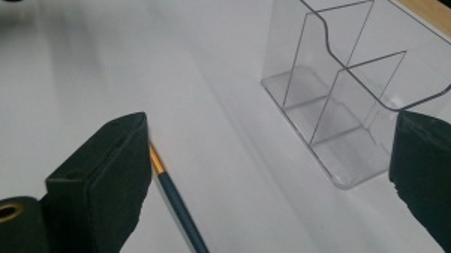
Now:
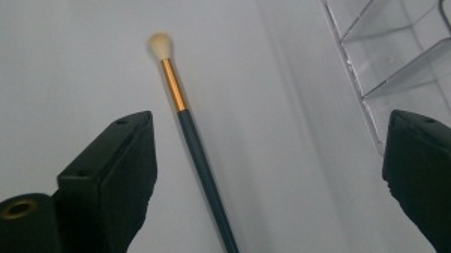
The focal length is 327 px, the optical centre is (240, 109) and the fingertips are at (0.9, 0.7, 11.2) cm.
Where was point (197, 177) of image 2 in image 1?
[177, 221]
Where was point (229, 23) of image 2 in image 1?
[192, 107]
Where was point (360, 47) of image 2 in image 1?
[299, 112]
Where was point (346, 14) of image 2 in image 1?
[281, 90]
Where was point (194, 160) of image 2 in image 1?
[175, 209]
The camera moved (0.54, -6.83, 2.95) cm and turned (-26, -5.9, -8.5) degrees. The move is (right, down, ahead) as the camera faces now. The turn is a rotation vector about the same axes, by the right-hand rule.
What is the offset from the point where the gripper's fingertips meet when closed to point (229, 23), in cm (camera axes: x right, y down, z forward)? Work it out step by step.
Match in image 1: (192, 107)
Lens distortion: small
Corrected for the turn = (192, 107) rotated by (26, 5.9, 8.5) degrees = (236, -57)
Parallax in y = -57 - 23 = -80 px
Pixels from centre = -57 - 109 = -166 px
Depth = (focal length * move down - pixels from centre * move ahead) / parallax = (327 * (-6.83) - (-166) * 2.95) / (-80) = (-2233.41 - (-489.7)) / (-80) = -1743.71 / (-80) = 21.8 cm
Right of the camera = (x - centre x) * depth / focal length = (229 - 240) * 21.8 / 327 = -0.7 cm
Down from the camera = (y - centre y) * depth / focal length = (23 - 109) * 21.8 / 327 = -5.7 cm
Offset = (right, down, depth) - fingertips = (-0.7, -5.7, 21.8) - (0.9, 0.7, 11.2) = (-1.6, -6.4, 10.6) cm
Would closing now pinch that exact spot? no
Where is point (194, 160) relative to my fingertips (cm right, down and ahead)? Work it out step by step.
Match in image 1: (175, 209)
Lens distortion: small
Corrected for the turn = (175, 209) rotated by (26, 5.9, 8.5) degrees = (209, 49)
Parallax in y = 49 - 160 = -111 px
Pixels from centre = 49 - 109 = -60 px
Depth = (focal length * move down - pixels from centre * move ahead) / parallax = (327 * (-6.83) - (-60) * 2.95) / (-111) = (-2233.41 - (-177)) / (-111) = -2056.41 / (-111) = 18.5 cm
Right of the camera = (x - centre x) * depth / focal length = (194 - 240) * 18.5 / 327 = -2.6 cm
Down from the camera = (y - centre y) * depth / focal length = (160 - 109) * 18.5 / 327 = 2.9 cm
Offset = (right, down, depth) - fingertips = (-2.6, 2.9, 18.5) - (0.9, 0.7, 11.2) = (-3.5, 2.2, 7.3) cm
Would closing now pinch that exact spot? no
